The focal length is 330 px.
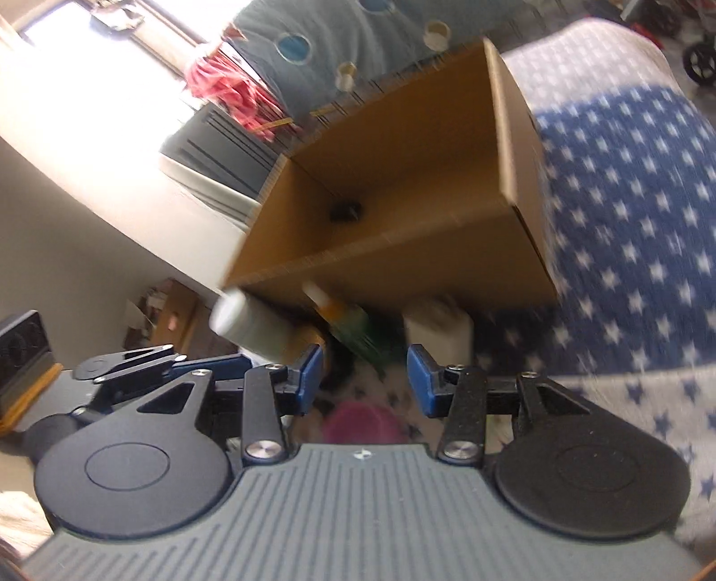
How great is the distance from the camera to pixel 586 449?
1.89 inches

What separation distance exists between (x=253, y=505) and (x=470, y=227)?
0.167 m

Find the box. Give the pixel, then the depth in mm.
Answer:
(403, 250), 209 mm

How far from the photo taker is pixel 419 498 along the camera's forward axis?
0.142ft

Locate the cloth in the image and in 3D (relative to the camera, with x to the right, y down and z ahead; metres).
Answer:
(627, 224), at (0.218, -0.043, 0.211)

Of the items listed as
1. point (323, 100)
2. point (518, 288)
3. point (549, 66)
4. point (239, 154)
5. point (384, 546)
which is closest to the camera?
point (384, 546)

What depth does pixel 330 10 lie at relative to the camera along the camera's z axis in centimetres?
126.9

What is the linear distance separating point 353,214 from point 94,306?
1.488 metres

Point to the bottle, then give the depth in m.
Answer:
(358, 331), 0.293 m

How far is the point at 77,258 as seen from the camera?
43.55 inches

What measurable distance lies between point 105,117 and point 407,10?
1.463m

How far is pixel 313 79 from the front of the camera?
1688mm

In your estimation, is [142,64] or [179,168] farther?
[142,64]

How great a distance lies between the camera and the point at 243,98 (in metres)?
1.964

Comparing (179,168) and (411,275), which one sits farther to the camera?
(179,168)

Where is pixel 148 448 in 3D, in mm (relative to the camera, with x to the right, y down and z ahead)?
(-41, 33, 48)

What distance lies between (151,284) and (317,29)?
59.26 inches

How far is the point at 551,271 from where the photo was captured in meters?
0.246

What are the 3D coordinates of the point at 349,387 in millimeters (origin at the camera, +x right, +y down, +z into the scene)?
(-14, 113, 329)

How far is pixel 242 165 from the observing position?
4.934 ft
